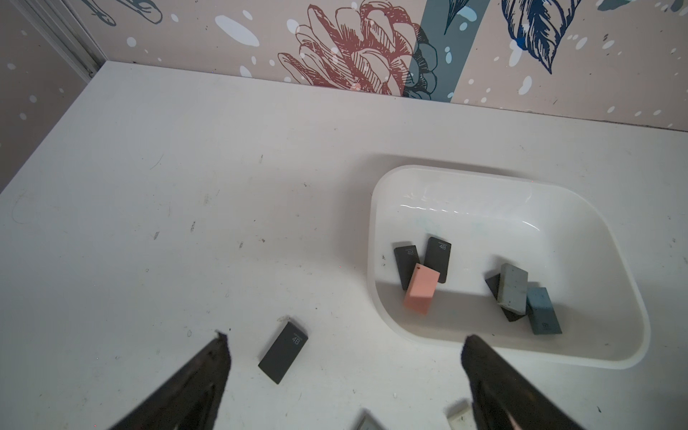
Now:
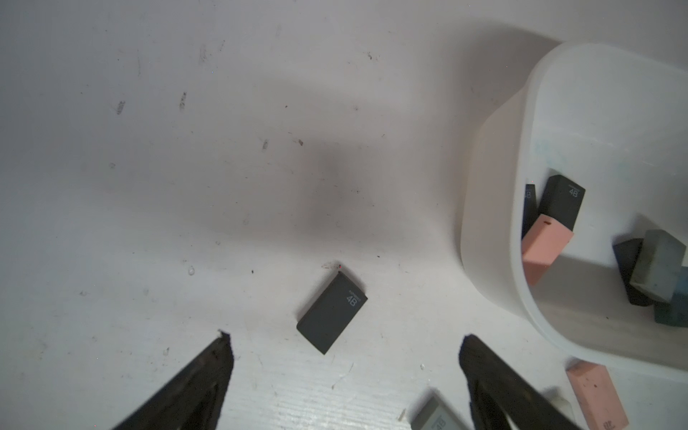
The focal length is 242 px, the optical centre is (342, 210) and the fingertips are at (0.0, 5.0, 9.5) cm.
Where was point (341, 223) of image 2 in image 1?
[290, 289]
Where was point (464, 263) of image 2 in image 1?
[373, 305]
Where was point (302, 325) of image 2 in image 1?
[262, 363]
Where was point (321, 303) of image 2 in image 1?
[275, 345]
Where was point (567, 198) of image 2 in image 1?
[438, 251]
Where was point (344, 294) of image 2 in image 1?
[290, 336]
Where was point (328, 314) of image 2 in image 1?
[279, 352]
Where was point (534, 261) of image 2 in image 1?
[417, 295]
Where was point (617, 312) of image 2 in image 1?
[499, 329]
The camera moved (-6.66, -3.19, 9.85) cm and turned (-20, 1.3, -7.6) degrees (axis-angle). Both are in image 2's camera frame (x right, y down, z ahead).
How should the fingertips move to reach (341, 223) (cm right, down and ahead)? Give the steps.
Same point in image 1: (290, 289)
Lens distortion: small
Corrected for the turn = (290, 289) rotated by (20, -1.3, 7.6) degrees = (283, 195)
Parallax in x = 283 − 341 = -58 px
Pixels from centre = 283 − 342 = -59 px
Depth = (focal length × move right − pixels from centre × move ahead) ÷ parallax = (242 × (-6.66) − (-59) × 9.85) ÷ (-58) = (-1611.72 − (-581.15)) ÷ (-58) = -1030.57 ÷ (-58) = 17.8 cm
Right of the camera = (x − centre x) × depth ÷ focal length = (341 − 342) × 17.8 ÷ 242 = -0.1 cm
Down from the camera = (y − centre y) × depth ÷ focal length = (223 − 210) × 17.8 ÷ 242 = 1.0 cm
Offset = (right, down, depth) − fingertips = (-0.1, 1.0, 17.8) − (0.0, 5.0, 9.5) = (-0.1, -4.0, 8.3) cm
Is that point where the fingertips would close? no
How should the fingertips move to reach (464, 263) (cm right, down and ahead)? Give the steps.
Same point in image 1: (373, 305)
Lens distortion: small
Corrected for the turn = (373, 305) rotated by (20, -1.3, 7.6) degrees = (359, 219)
Parallax in x = 359 − 464 = -105 px
Pixels from centre = 359 − 342 = 17 px
Depth = (focal length × move right − pixels from centre × move ahead) ÷ parallax = (242 × (-6.66) − 17 × 9.85) ÷ (-105) = (-1611.72 − 167.45) ÷ (-105) = -1779.17 ÷ (-105) = 16.9 cm
Right of the camera ≈ 8.5 cm
Down from the camera ≈ 3.5 cm
Offset = (right, down, depth) − fingertips = (8.5, 3.5, 16.9) − (0.0, 5.0, 9.5) = (8.5, -1.5, 7.4) cm
Is that point where the fingertips would close? no
